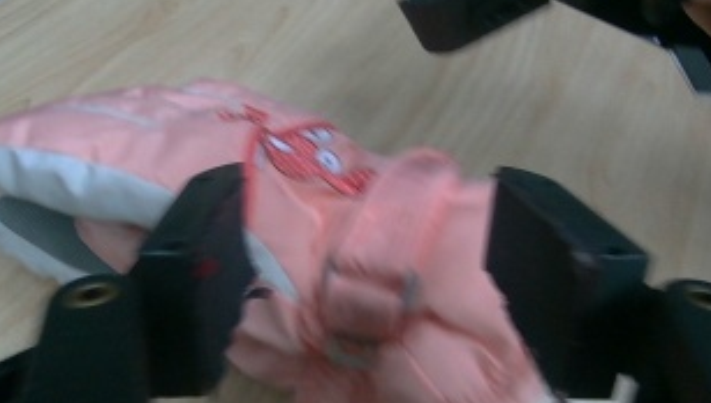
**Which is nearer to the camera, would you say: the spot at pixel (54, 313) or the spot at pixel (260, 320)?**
The spot at pixel (54, 313).

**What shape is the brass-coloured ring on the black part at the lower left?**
Round

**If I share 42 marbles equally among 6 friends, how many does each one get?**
Seven marbles each

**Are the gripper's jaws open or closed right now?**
The gripper's jaws are open.

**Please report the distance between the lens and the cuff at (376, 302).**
Approx. 134 mm.

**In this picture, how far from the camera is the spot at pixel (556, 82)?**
Approx. 327 mm.

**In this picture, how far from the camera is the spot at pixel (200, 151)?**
Approx. 145 mm.

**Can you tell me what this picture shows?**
A blurry close-up shows black gripper jaws on either side of a pink fabric item with a strap, a red design and pale grey trim, lying on a light wood-grain surface.

